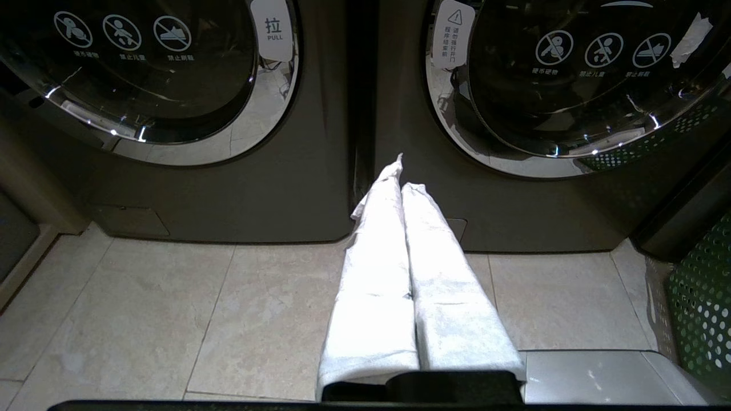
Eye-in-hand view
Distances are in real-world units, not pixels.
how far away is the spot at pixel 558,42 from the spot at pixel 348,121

38.0 centimeters

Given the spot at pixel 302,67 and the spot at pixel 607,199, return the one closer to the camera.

the spot at pixel 302,67

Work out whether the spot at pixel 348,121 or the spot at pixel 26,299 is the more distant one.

the spot at pixel 26,299

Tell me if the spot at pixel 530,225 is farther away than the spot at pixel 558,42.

yep

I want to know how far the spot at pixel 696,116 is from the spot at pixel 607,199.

23.0 centimeters

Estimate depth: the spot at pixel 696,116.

65.9 centimeters

